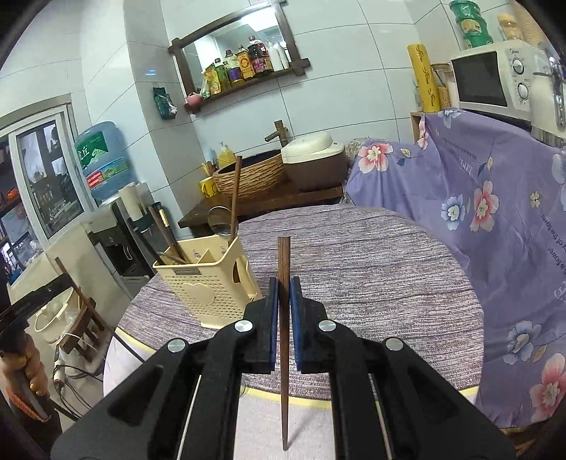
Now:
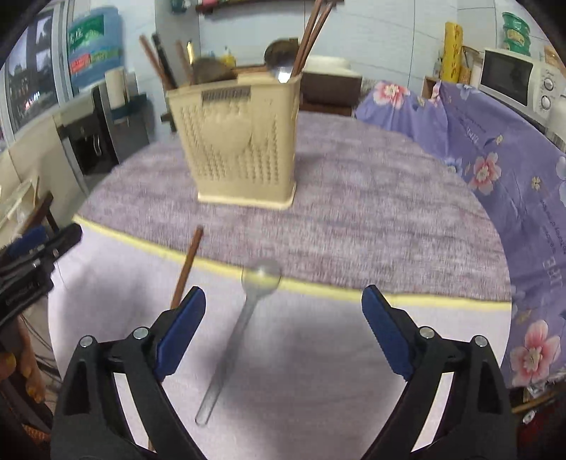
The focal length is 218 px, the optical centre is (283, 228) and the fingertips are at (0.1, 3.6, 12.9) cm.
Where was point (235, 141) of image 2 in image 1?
[205, 296]
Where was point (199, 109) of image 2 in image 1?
[176, 278]
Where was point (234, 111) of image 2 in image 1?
[196, 280]
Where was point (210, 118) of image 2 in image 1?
[185, 283]
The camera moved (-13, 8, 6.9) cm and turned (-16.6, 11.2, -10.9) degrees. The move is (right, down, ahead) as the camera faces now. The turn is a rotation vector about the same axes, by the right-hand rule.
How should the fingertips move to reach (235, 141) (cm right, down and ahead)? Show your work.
Same point in image 1: (205, 296)
Lens distortion: too large to triangulate
Depth by eye: about 21.3 cm
Right of the camera: about -5.1 cm
Down from the camera: about -9.1 cm
From the fingertips = (right, down, depth) - fingertips = (-5.1, -9.1, 21.3) - (0.1, 3.6, 12.9) = (-5.2, -12.7, 8.4) cm
Would closing now pinch that exact spot? no
